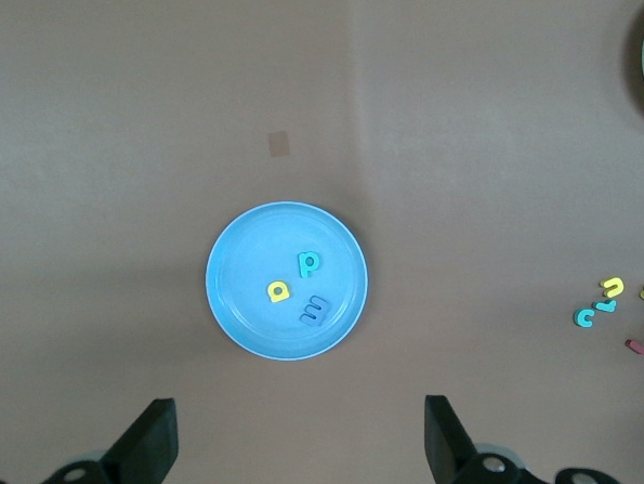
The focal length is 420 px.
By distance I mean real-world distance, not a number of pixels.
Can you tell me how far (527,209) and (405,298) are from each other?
194 mm

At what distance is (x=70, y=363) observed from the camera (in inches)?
21.51

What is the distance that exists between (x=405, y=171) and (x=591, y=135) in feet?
0.795

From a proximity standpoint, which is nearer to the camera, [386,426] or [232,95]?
[232,95]

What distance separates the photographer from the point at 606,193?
1.746 feet

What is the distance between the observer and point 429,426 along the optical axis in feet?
0.468

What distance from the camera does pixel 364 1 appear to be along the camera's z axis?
503 millimetres

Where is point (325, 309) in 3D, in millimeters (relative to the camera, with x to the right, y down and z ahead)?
(4, 86, 535)

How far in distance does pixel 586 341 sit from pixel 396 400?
26.7 centimetres

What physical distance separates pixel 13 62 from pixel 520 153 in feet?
2.057

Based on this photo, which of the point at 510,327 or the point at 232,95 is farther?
the point at 510,327

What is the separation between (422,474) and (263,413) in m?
0.237

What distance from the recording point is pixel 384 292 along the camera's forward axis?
21.36 inches

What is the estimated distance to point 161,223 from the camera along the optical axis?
0.528m

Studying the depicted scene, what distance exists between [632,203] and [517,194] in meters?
0.154

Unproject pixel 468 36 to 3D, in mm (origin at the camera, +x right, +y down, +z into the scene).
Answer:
(179, -251, 509)

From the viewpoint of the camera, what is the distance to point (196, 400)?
1.819 ft

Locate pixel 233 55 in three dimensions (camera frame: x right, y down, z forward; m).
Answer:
(-0.107, -0.224, 0.508)

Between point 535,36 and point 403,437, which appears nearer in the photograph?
point 535,36

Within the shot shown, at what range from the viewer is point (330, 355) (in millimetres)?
551

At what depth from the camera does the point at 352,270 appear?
0.528 m
